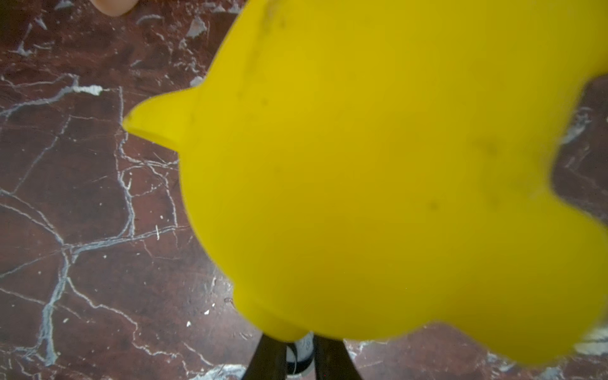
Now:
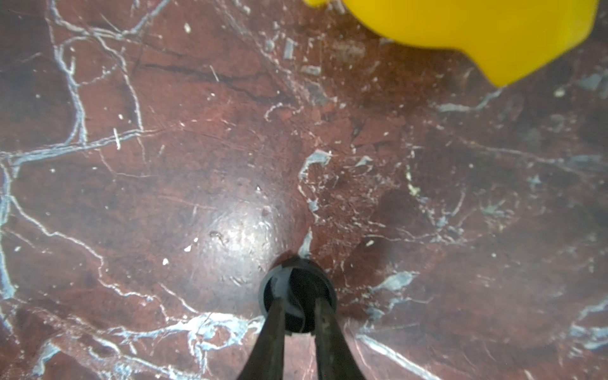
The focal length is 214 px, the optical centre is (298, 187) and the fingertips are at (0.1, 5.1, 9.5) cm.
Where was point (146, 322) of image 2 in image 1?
[170, 377]
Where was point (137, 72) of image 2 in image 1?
[176, 188]
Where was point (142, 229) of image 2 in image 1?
[172, 298]
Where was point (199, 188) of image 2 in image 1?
[217, 266]
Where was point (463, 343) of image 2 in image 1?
[416, 375]
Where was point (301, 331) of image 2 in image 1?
[294, 372]
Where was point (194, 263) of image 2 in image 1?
[212, 323]
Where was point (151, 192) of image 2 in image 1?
[180, 270]
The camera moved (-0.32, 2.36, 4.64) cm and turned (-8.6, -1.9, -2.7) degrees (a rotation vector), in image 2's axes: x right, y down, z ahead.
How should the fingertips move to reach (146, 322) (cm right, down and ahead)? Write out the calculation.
In image 1: (170, 377)
Lens distortion: small
Corrected for the turn = (170, 377) rotated by (8.6, 1.9, 2.7) degrees = (185, 318)
Parallax in x = 185 - 146 = 39 px
Pixels from centre = 185 - 298 = -113 px
Depth = (focal length · move right - pixels from centre · move ahead) / parallax = (214 · (-0.32) - (-113) · 4.64) / 39 = (-68.48 - (-524.32)) / 39 = 455.84 / 39 = 11.7 cm
Right of the camera ≈ -8.3 cm
Down from the camera ≈ 6.9 cm
From the fingertips = (right, down, depth) - fingertips = (-8.3, 6.9, 11.7) - (0.1, 5.1, 9.5) = (-8.4, 1.8, 2.2) cm
Is that point where the fingertips would close? no
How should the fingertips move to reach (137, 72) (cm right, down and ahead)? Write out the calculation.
In image 1: (176, 188)
Lens distortion: small, but non-square pixels can throw off triangulation
Depth by eye ≈ 9.6 cm
Right of the camera ≈ -7.2 cm
Down from the camera ≈ -4.8 cm
From the fingertips = (right, down, depth) - fingertips = (-7.2, -4.8, 9.6) - (0.1, 5.1, 9.5) = (-7.3, -9.9, 0.1) cm
Is that point where the fingertips would close? no
